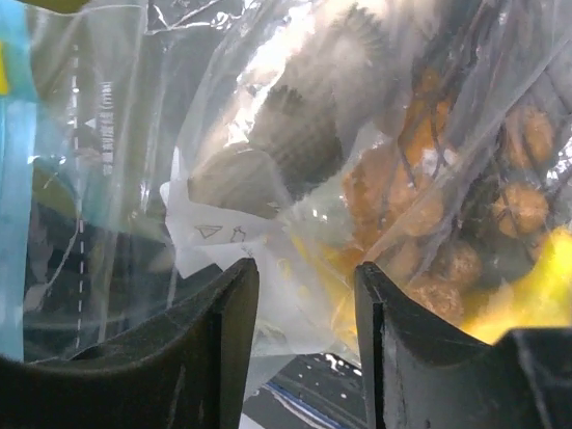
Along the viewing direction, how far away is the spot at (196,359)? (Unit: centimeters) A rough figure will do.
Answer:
8 cm, roughly.
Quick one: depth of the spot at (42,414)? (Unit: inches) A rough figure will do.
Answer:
About 2 in.
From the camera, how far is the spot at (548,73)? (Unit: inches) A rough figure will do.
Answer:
Its depth is about 6 in.
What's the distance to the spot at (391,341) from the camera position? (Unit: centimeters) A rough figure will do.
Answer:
Somewhere near 8 cm.
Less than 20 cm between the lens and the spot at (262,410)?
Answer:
no
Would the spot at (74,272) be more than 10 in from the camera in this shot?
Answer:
no
